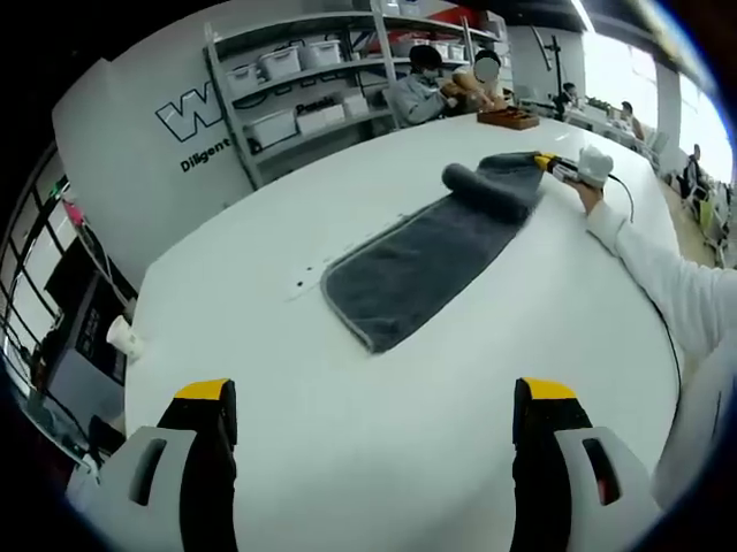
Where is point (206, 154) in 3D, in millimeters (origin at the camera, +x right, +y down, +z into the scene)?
(-1603, -1176, 1718)

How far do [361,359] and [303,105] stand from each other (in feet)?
8.88

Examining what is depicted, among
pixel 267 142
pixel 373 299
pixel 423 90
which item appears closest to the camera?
pixel 373 299

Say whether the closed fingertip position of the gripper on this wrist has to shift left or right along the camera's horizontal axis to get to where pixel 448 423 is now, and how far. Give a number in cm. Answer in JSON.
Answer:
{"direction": "right", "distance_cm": 7.6}

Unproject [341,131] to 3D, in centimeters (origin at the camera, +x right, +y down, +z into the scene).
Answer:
(-36.9, -165.7, 241.4)

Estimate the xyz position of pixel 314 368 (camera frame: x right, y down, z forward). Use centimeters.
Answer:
(-7.1, 11.1, 27.6)

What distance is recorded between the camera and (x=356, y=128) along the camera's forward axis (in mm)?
2496

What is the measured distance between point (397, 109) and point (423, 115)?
0.704 feet

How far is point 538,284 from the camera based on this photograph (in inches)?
11.41

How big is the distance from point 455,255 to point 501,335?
0.14 metres

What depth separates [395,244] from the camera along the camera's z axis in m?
0.39

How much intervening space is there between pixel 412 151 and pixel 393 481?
2.851 feet

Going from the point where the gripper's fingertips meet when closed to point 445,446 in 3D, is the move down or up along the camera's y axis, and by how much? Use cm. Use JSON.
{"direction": "down", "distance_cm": 11.1}

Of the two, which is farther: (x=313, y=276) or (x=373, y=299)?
(x=313, y=276)

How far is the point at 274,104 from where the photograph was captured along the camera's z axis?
185.3cm

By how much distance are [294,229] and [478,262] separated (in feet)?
1.29

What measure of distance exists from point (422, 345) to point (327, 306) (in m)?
0.15

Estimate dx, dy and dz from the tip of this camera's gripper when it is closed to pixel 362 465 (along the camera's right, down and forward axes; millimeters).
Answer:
(-9, 133, 62)

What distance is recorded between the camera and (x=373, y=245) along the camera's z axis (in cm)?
39.7

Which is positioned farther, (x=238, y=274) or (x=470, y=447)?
(x=238, y=274)

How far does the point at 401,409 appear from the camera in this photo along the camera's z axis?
222 millimetres

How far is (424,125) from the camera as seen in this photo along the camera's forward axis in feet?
3.43

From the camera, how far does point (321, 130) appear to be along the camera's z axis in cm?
183.6

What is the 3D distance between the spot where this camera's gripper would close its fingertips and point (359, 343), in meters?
0.17

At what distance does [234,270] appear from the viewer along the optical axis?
46.6 cm

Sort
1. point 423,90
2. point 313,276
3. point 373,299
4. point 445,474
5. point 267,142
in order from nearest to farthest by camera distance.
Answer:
point 445,474 < point 373,299 < point 313,276 < point 423,90 < point 267,142

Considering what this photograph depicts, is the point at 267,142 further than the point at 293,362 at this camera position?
Yes
